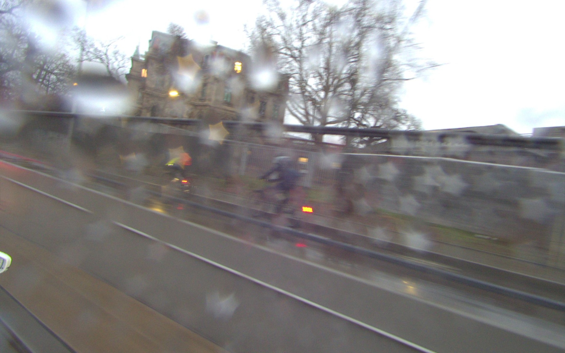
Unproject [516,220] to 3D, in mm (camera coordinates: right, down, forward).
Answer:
(6628, 981, 8275)

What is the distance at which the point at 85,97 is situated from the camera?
20396 millimetres

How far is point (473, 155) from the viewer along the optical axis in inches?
1247

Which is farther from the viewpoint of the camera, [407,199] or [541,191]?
[407,199]

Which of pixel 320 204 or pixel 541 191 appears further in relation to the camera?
pixel 320 204

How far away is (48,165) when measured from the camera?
15.7 feet

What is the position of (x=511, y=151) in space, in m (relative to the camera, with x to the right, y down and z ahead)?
(21.89, -3.01, 27.86)

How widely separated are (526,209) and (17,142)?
12.5 metres

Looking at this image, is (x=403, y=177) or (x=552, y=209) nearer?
(x=552, y=209)

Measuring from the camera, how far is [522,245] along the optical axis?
7.68 meters

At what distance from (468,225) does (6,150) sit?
12.0 metres

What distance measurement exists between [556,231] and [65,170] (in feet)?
35.9

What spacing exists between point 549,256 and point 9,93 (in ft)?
159

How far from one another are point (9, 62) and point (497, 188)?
4590 centimetres

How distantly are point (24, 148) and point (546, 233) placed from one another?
12.5 m

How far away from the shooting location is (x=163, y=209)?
128 inches

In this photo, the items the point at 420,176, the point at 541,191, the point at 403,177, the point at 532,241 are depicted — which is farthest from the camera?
the point at 403,177

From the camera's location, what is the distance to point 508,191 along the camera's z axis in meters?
8.37

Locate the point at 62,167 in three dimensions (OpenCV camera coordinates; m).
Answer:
(-3.67, -0.27, 4.82)

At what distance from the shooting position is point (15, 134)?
235 inches

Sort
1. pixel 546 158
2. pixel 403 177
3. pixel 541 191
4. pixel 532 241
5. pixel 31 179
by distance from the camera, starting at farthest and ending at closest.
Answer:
pixel 546 158 → pixel 403 177 → pixel 541 191 → pixel 532 241 → pixel 31 179

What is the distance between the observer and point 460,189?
9.01 meters

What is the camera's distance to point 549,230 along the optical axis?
306 inches
